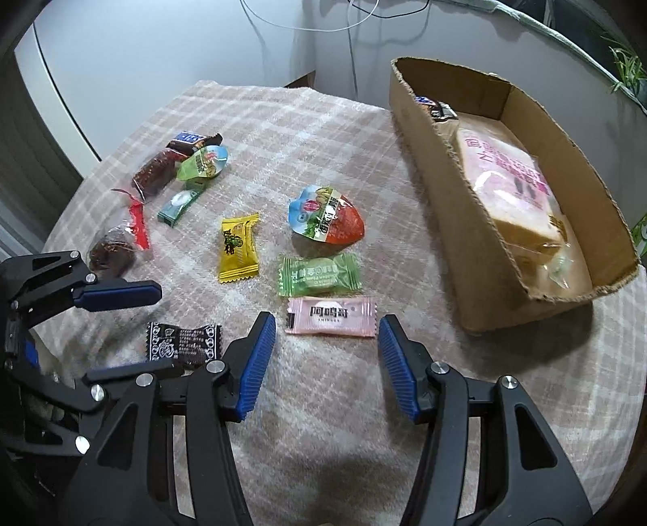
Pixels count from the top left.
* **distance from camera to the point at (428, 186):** 15.7 cm.
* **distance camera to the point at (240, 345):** 9.1 cm.
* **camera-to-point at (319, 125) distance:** 21.7 cm.
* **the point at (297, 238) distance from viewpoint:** 15.7 cm.
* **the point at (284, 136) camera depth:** 21.1 cm.
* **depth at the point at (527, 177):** 11.9 cm.
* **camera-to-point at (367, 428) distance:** 10.0 cm.
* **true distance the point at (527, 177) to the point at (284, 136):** 20.4 cm.
